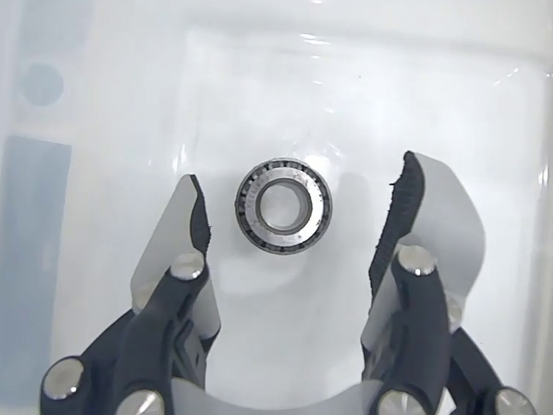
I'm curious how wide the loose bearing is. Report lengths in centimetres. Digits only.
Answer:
3.9
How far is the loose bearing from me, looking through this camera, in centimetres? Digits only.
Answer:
14.8
